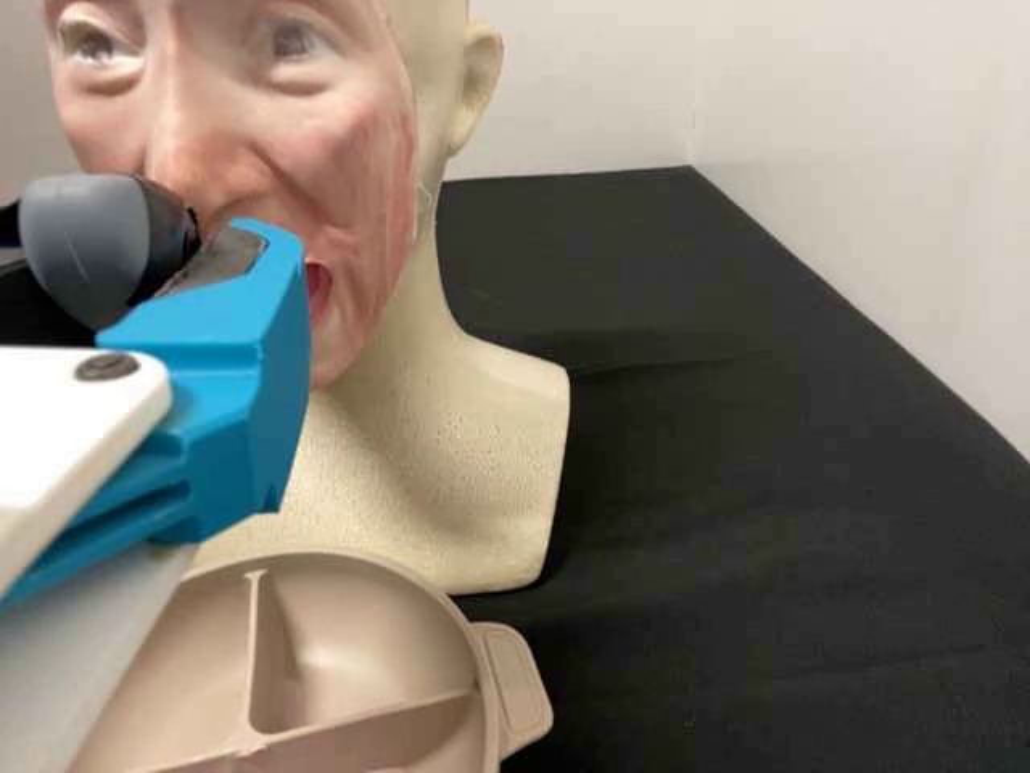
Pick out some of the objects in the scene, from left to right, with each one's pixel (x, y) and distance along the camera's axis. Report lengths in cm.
- beige divided plate: [309, 662], 30.0 cm
- mannequin head: [337, 124], 20.5 cm

